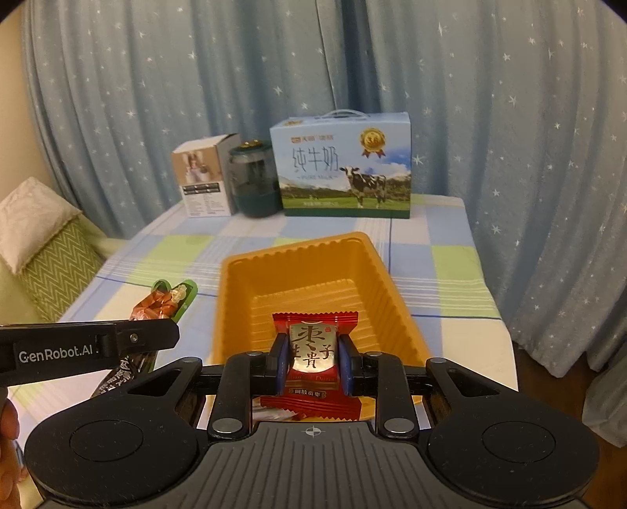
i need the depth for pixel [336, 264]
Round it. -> I'd estimate 44 centimetres.
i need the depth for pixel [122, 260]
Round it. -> I'd estimate 60 centimetres.
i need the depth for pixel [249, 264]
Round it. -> I'd estimate 42 centimetres.
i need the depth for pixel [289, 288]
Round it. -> I'd estimate 45 centimetres.
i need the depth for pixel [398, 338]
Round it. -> I'd estimate 30 centimetres.
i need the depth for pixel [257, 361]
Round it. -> I'd estimate 10 centimetres.
